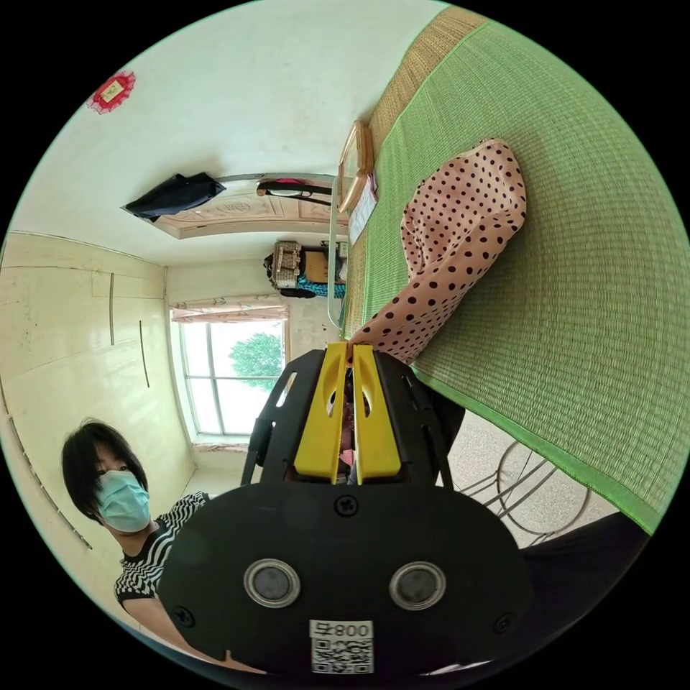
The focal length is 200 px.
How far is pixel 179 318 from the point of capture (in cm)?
269.8

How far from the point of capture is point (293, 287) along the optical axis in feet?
8.884

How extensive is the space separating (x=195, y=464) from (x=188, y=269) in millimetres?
3984

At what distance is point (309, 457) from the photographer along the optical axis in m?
0.063

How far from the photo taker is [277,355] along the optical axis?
3384 millimetres

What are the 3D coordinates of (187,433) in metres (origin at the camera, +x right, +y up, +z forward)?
(-3.296, -1.711, 3.183)

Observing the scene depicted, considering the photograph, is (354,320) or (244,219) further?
(244,219)

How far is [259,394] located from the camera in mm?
3539

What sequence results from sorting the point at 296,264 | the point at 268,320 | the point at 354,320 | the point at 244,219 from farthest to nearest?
the point at 268,320, the point at 296,264, the point at 244,219, the point at 354,320

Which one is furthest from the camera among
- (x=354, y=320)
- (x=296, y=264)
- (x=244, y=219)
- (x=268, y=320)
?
(x=268, y=320)

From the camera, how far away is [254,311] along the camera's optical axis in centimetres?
299.2

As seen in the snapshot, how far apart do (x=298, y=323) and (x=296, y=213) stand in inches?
69.64

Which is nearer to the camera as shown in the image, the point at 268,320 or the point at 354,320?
the point at 354,320

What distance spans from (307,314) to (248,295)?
1016 mm

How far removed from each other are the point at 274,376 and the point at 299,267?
6.498ft

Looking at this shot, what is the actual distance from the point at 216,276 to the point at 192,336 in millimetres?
1216

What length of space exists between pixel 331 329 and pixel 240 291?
1.630 m

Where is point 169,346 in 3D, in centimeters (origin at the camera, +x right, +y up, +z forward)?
(-319.0, 7.0, 277.2)

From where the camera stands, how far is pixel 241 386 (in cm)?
344.1

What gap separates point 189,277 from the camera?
103.30 inches

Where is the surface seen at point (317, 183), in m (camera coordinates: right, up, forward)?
(-0.203, 1.119, 1.073)

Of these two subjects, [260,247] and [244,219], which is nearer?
[244,219]

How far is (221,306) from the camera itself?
2.833 metres
